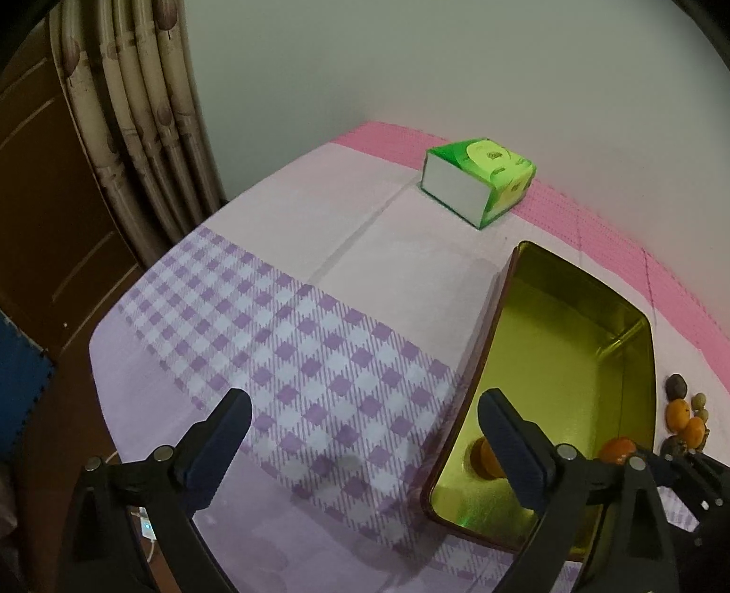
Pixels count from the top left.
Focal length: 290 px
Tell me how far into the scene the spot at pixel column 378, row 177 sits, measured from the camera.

14.2 inches.

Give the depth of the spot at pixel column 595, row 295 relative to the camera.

8.7 inches.

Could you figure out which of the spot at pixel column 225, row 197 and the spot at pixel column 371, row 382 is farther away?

The spot at pixel column 225, row 197.

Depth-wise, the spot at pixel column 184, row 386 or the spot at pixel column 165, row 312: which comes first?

The spot at pixel column 184, row 386.

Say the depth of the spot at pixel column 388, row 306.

9.4 inches.

